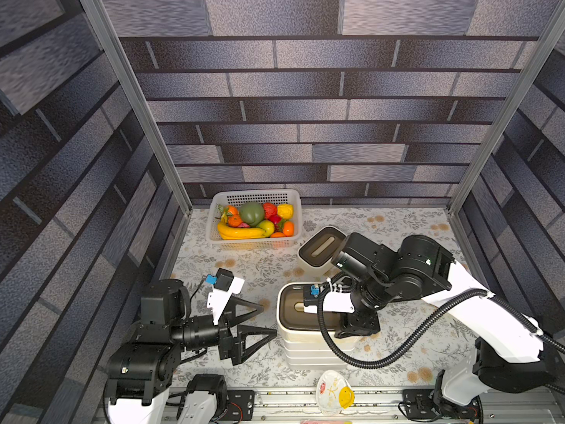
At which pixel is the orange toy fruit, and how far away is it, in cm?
(288, 228), 108.9 cm
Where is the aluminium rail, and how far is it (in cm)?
(283, 411), 75.2 cm
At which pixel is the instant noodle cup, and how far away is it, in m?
(334, 393), 0.693 m
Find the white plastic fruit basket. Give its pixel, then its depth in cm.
(291, 196), 115.4 cm
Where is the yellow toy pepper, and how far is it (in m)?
(284, 210), 1.137 m
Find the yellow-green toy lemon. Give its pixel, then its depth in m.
(268, 226), 1.044 m
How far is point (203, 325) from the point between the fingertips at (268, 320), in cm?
12.6
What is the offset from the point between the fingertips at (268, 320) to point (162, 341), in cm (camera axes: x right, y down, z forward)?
-15.3, -0.1, -11.5
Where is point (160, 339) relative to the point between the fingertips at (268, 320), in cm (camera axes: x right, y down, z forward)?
-15.7, -0.6, -11.6
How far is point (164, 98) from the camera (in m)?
0.902
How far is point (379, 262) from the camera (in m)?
0.430
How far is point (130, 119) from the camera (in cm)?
89.0
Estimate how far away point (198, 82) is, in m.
0.871
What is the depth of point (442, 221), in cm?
119.6
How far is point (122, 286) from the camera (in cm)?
84.2
